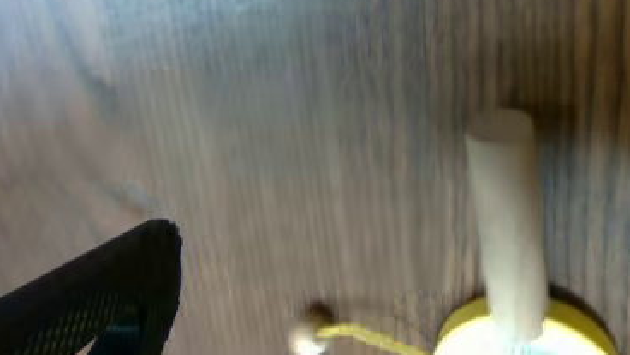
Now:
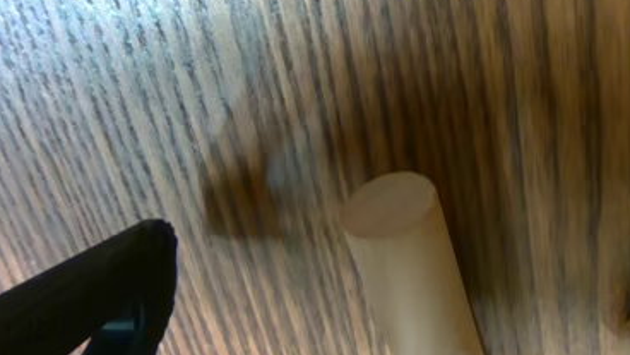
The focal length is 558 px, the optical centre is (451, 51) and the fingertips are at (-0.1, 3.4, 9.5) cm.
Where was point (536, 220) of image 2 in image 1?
[596, 160]
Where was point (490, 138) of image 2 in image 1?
[572, 94]
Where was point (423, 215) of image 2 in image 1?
[524, 136]
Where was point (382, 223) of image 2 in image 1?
[497, 136]
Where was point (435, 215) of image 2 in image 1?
[532, 137]
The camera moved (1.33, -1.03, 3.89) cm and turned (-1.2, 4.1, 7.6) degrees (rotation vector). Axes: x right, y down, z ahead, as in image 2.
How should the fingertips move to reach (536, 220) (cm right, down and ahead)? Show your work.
Match in image 1: (596, 160)
Lens distortion: small
Corrected for the turn = (596, 160) rotated by (1.2, -4.1, -7.6) degrees = (566, 129)
Parallax in y = 129 - 220 = -91 px
Pixels from centre = 129 - 51 = 78 px
Depth = (focal length · move down - pixels from centre · move ahead) / parallax = (558 · (-1.03) - 78 · 3.89) / (-91) = (-574.74 - 303.42) / (-91) = -878.16 / (-91) = 9.7 cm
Right of the camera = (x - centre x) · depth / focal length = (536 - 451) · 9.7 / 558 = 1.5 cm
Down from the camera = (y - centre y) · depth / focal length = (220 - 51) · 9.7 / 558 = 2.9 cm
Offset = (right, down, depth) - fingertips = (1.5, 2.9, 9.7) - (-0.1, 3.4, 9.5) = (1.6, -0.5, 0.2) cm
Between the fingers? yes
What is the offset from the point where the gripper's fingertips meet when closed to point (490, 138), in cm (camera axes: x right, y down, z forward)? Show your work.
Match in image 1: (572, 94)
Lens distortion: small
Corrected for the turn = (572, 94) rotated by (1.2, -4.1, -7.6) degrees = (535, 68)
Parallax in y = 68 - 138 = -70 px
Pixels from centre = 68 - 51 = 17 px
Depth = (focal length · move down - pixels from centre · move ahead) / parallax = (558 · (-1.03) - 17 · 3.89) / (-70) = (-574.74 - 66.13) / (-70) = -640.87 / (-70) = 9.2 cm
Right of the camera = (x - centre x) · depth / focal length = (490 - 451) · 9.2 / 558 = 0.6 cm
Down from the camera = (y - centre y) · depth / focal length = (138 - 51) · 9.2 / 558 = 1.4 cm
Offset = (right, down, depth) - fingertips = (0.6, 1.4, 9.2) - (-0.1, 3.4, 9.5) = (0.7, -2.0, -0.3) cm
Between the fingers? no
